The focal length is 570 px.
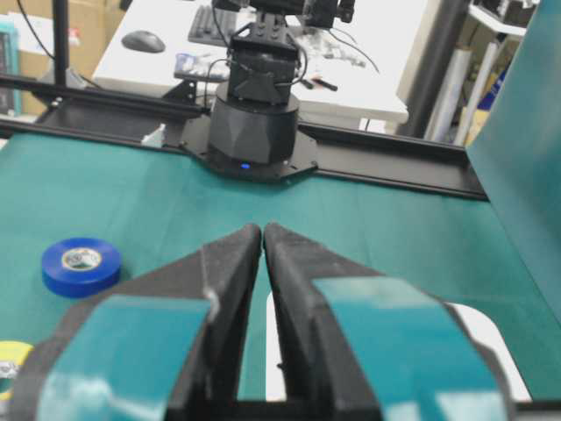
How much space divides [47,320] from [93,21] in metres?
2.532

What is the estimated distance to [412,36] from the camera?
8.894ft

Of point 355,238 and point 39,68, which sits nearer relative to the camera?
point 355,238

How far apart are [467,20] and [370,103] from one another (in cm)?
182.5

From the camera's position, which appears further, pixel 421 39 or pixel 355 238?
pixel 421 39

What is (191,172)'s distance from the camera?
79.2cm

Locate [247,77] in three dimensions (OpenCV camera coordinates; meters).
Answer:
(-0.040, -0.191, 0.773)

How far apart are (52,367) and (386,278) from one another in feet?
0.191

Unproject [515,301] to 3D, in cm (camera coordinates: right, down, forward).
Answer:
(27.8, 9.6, 66.2)

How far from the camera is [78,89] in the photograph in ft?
3.050

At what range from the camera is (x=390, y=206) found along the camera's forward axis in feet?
2.652

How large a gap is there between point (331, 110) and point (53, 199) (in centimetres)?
80.4

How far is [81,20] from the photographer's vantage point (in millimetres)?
2367

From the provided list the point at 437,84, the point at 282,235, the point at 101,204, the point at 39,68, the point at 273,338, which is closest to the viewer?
the point at 282,235

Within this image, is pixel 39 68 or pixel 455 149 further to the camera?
pixel 39 68

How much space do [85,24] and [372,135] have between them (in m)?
1.810

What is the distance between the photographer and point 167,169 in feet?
2.582

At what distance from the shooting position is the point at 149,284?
99mm

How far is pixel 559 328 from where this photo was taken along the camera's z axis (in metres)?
0.631

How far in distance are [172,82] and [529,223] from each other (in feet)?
2.548

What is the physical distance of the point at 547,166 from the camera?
2.357ft

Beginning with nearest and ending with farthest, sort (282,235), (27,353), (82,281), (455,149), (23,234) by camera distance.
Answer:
(27,353) → (282,235) → (82,281) → (23,234) → (455,149)

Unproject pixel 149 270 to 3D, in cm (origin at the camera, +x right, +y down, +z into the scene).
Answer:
(-2.4, 1.0, 10.7)
